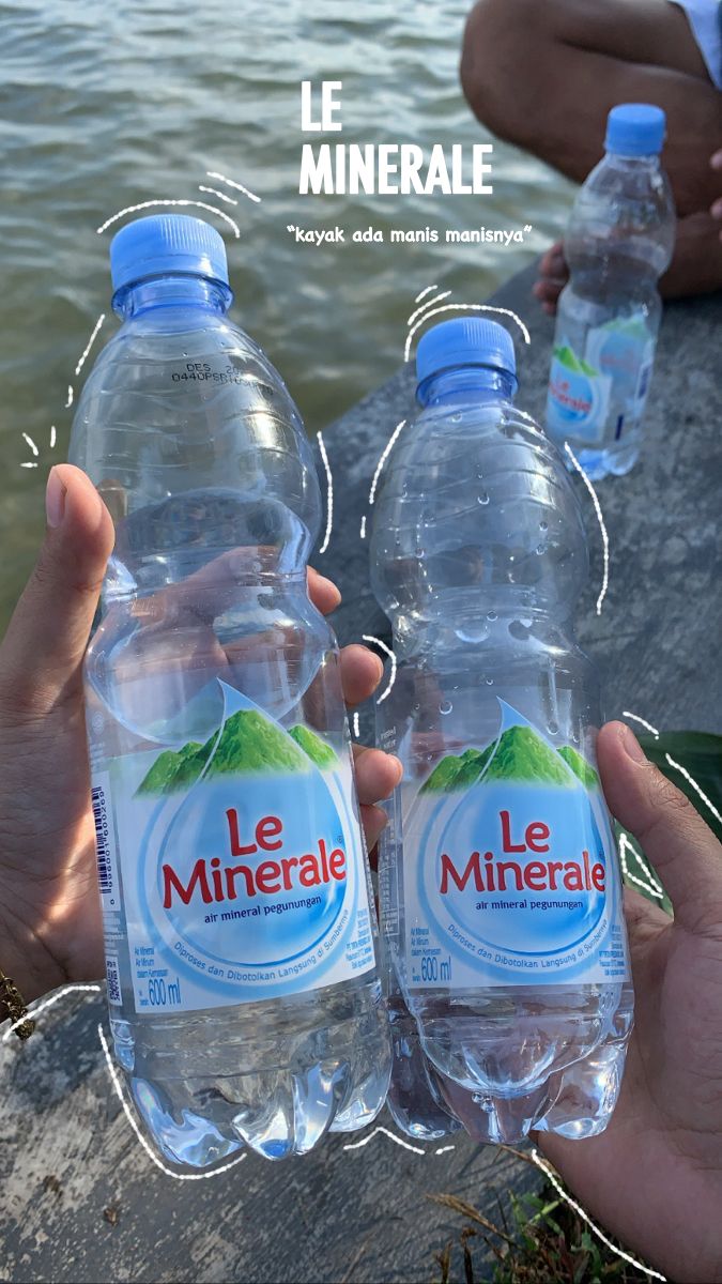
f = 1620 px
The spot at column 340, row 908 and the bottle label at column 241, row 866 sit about 0.03 m from each other.
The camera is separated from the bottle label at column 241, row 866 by 0.37 m.
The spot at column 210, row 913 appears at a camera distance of 0.37 m.
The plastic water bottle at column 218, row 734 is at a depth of 0.38 m.
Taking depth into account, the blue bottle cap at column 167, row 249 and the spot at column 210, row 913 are 0.17 m apart.
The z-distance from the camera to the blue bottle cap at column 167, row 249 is 0.42 m.
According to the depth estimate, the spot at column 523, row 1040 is 0.41 m from the camera.
